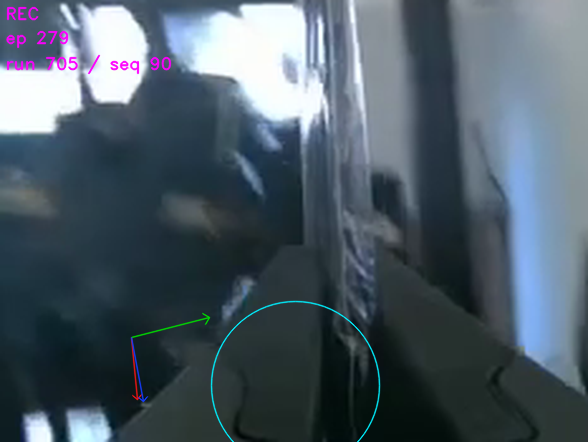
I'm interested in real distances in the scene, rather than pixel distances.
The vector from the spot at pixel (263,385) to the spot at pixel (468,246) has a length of 62 cm.
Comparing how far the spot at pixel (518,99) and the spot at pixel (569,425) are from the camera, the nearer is the spot at pixel (569,425).
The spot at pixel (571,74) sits 446 cm from the camera.
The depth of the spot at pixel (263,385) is 7 cm.
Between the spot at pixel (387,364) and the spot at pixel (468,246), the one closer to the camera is the spot at pixel (387,364).
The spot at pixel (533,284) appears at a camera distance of 433 cm.
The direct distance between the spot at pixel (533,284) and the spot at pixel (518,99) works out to 99 cm.
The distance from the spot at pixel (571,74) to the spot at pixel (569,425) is 471 cm.
